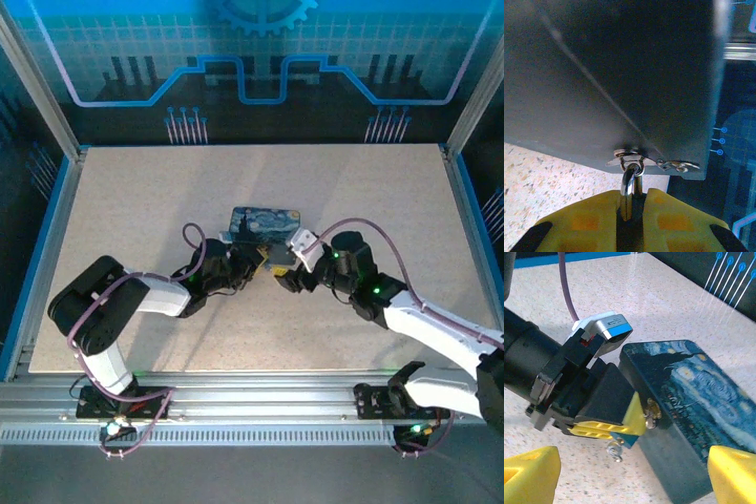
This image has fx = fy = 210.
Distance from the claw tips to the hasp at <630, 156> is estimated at 0.021 meters.
